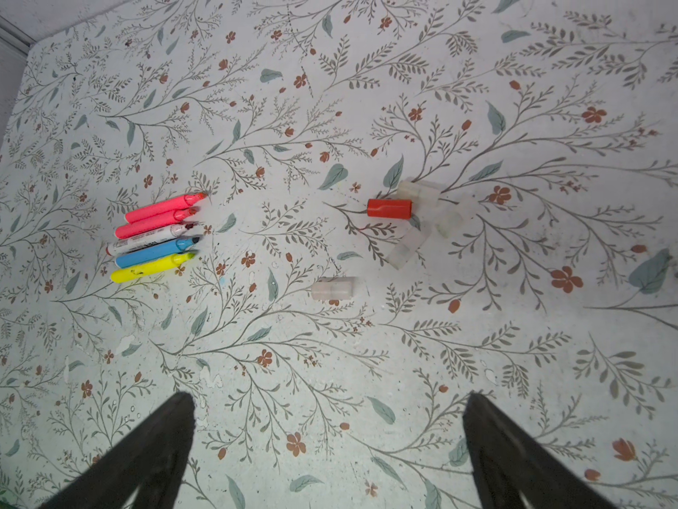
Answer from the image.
### In the camera image, the pinkish-red pen at 187,200 is present on which side of the red pen cap at 396,209: left or right?
left

### If I exchange the positions of the red pen cap at 396,209 and the pinkish-red pen at 187,200, which way does the red pen cap at 396,209 travel in this photo, right or left?
left

### If the yellow pen at 170,262 were slid sideways to the nearer side edge of the photo, which edge would it reach, left or right?
left

### Pushed sideways the short way to the frame's border, which border does the white pen at 164,234 hit, left or right?
left

